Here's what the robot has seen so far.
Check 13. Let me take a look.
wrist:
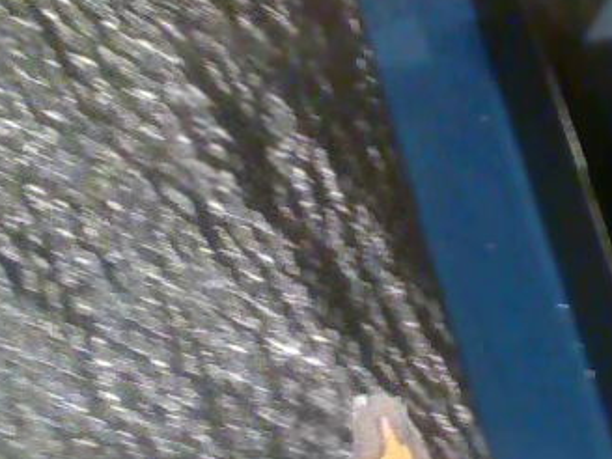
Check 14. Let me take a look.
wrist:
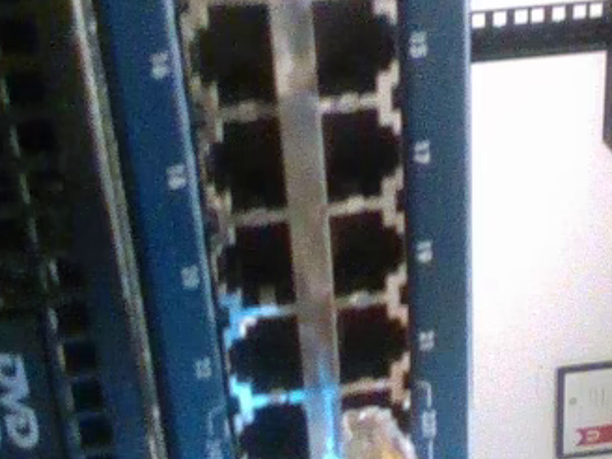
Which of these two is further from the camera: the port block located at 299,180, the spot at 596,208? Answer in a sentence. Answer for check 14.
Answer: Measured from the camera, the farther of the port block located at 299,180 and the spot at 596,208 is the spot at 596,208.
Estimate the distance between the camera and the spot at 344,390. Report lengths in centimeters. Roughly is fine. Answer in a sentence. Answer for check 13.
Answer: Measured from the camera, the spot at 344,390 is 43 cm away.
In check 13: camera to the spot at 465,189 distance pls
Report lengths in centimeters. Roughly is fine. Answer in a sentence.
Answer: From where the picture was taken, the spot at 465,189 is about 53 cm away.
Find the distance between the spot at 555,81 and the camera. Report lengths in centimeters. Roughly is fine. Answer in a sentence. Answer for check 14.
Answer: The image puts the spot at 555,81 at a depth of 267 cm.
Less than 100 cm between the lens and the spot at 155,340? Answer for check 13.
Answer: yes
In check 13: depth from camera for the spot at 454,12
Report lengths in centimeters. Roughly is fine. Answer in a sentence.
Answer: As far as I can tell, the spot at 454,12 is 57 cm from the camera.
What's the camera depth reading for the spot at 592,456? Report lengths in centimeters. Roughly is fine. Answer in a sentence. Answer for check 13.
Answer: Looking through the camera, the spot at 592,456 is about 48 cm away.
